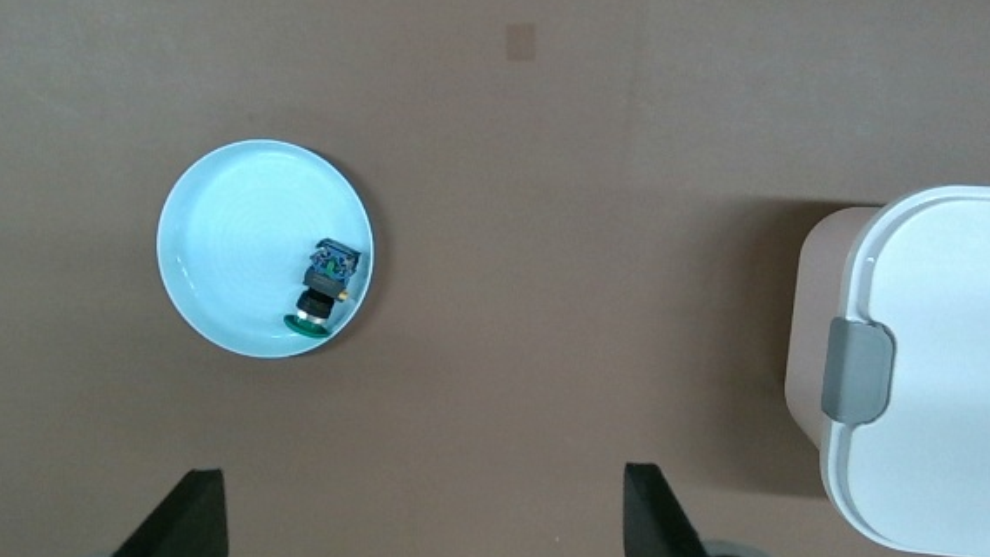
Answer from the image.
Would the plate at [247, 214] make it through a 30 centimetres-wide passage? Yes
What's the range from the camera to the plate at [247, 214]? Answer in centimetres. 57.8 centimetres
